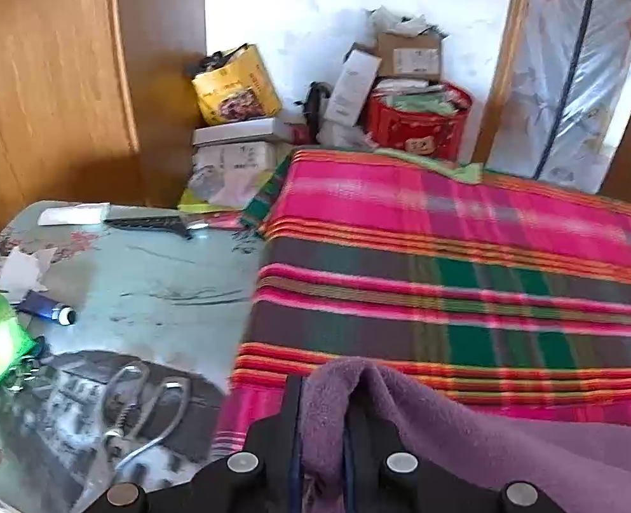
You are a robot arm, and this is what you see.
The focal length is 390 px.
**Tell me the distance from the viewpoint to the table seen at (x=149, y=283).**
46.8 centimetres

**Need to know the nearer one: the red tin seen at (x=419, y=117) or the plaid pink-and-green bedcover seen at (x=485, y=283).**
The plaid pink-and-green bedcover

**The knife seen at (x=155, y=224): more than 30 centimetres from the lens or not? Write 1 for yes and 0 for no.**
1

